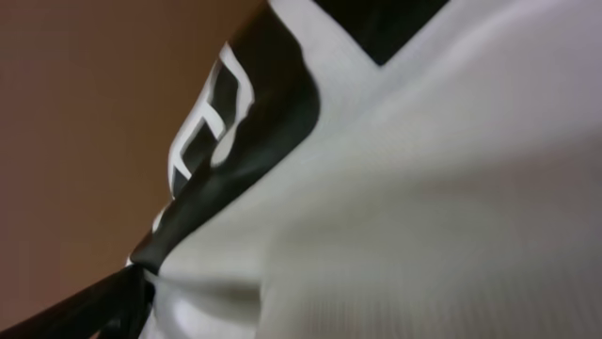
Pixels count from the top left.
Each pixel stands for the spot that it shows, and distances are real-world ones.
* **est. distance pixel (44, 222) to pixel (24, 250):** 4 centimetres
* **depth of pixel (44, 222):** 28 centimetres
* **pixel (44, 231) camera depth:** 28 centimetres
